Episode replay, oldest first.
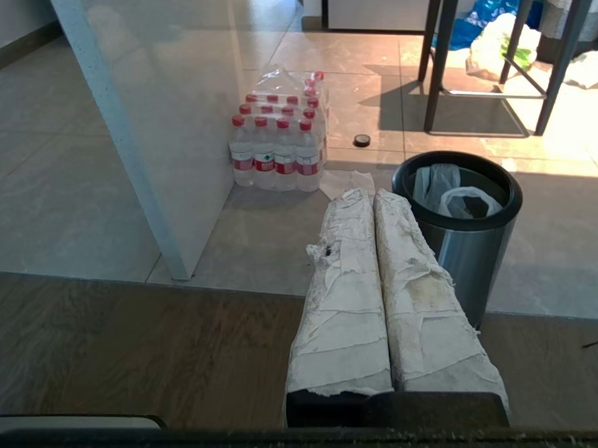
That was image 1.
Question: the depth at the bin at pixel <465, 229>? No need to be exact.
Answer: 57 centimetres

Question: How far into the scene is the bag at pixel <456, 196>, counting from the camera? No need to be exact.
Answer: 64 centimetres

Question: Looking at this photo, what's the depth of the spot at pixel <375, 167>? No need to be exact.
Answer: 127 centimetres

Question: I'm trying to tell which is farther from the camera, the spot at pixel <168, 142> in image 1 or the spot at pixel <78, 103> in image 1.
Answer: the spot at pixel <78, 103> in image 1

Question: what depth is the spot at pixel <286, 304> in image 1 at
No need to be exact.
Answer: 90 centimetres

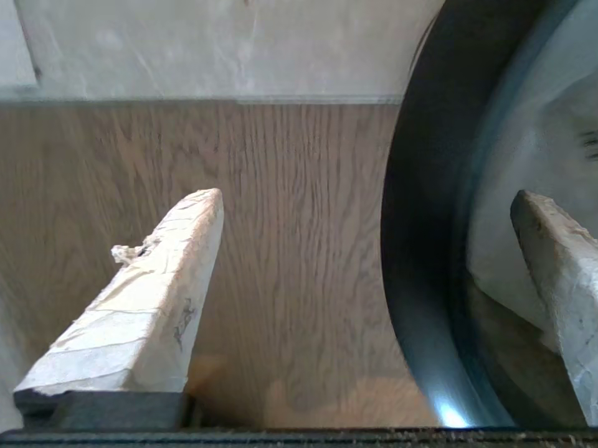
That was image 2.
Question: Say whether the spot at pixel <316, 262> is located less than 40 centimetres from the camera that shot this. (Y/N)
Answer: N

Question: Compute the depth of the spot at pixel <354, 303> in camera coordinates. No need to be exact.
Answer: 50 centimetres

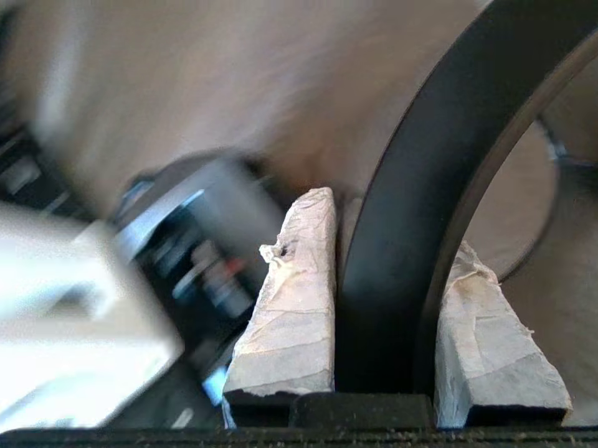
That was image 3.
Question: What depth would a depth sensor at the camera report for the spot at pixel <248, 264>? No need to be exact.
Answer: 62 centimetres

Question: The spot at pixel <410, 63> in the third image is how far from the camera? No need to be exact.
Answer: 70 centimetres

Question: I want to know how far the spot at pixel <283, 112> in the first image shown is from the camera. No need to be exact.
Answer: 113 centimetres

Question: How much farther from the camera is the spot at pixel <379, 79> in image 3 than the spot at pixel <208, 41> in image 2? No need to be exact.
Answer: 31 centimetres

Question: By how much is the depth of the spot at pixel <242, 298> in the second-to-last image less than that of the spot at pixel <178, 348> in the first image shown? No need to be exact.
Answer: 30 centimetres

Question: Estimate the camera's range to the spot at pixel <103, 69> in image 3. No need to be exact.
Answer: 109 centimetres

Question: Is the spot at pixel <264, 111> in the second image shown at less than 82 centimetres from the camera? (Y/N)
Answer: Y

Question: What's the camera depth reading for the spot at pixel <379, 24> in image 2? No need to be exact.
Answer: 38 centimetres

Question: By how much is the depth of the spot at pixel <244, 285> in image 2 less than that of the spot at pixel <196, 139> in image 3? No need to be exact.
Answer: 55 centimetres

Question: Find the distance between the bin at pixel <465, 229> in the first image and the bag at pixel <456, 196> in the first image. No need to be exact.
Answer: 9 centimetres

